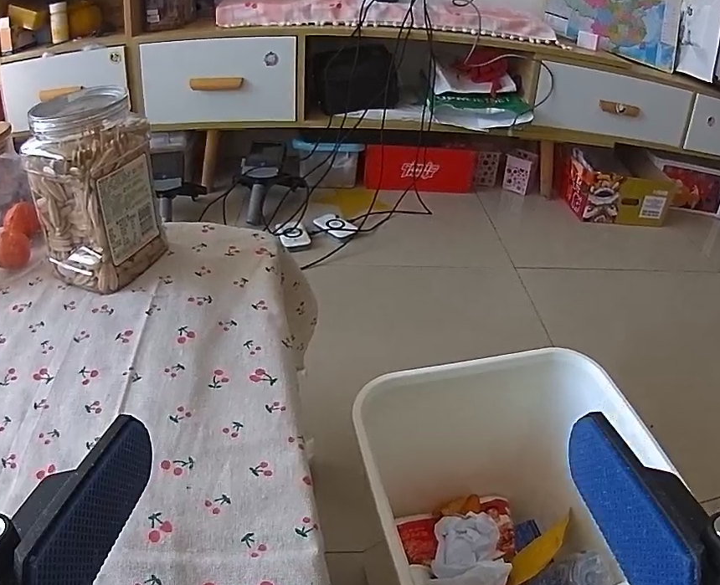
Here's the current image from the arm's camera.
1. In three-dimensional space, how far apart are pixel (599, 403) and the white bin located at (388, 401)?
Measured point to point, pixel (599, 403) and the white bin located at (388, 401) are 7.2 inches apart.
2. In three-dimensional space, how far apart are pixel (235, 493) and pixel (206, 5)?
Measured point to point, pixel (235, 493) and pixel (206, 5) are 51.4 inches apart.
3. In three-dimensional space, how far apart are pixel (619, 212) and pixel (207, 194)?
Measured point to point, pixel (619, 212) and pixel (207, 194) are 40.7 inches apart.
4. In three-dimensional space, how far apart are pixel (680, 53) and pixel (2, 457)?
Measured point to point, pixel (680, 53) and pixel (2, 457) are 64.4 inches apart.
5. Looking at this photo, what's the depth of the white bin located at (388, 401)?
The white bin located at (388, 401) has a depth from the camera of 15.7 inches.
